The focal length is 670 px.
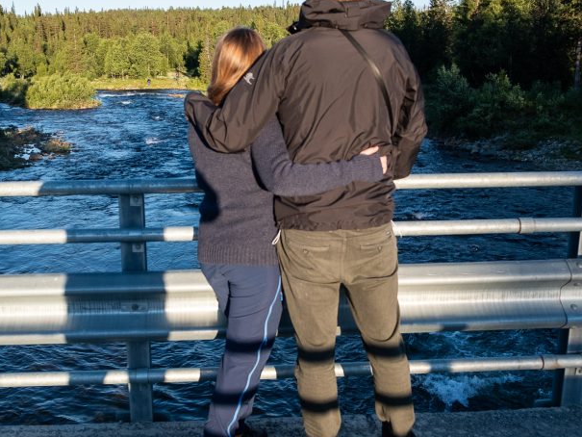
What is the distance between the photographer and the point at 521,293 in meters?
3.52

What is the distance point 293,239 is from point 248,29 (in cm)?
85

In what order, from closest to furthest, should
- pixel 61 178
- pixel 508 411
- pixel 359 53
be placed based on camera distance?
1. pixel 359 53
2. pixel 508 411
3. pixel 61 178

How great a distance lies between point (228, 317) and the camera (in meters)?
2.86

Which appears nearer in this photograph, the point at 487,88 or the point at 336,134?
the point at 336,134

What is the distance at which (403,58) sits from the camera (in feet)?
8.54

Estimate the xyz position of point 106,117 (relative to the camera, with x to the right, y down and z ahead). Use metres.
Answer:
(-15.63, -8.51, 56.18)

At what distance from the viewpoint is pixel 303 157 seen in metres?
2.56

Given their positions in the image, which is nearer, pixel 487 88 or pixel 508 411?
pixel 508 411

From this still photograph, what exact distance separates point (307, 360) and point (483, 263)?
4.08ft

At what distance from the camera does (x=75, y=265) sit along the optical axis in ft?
45.2

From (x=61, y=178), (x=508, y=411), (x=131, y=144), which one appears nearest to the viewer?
(x=508, y=411)

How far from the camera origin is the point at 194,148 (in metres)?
2.73

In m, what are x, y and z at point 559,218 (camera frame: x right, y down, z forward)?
(1.29, 0.00, 3.34)

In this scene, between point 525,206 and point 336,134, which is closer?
point 336,134

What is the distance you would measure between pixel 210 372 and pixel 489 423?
4.70 feet

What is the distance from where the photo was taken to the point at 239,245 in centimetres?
273

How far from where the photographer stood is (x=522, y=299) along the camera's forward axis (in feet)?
11.5

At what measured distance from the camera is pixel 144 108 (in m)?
65.6

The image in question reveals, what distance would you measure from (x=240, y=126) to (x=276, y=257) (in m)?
0.59

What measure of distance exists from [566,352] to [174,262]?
1101 centimetres

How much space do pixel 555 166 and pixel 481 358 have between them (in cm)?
3212

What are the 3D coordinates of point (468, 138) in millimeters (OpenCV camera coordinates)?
(10443, -4760, 40761)
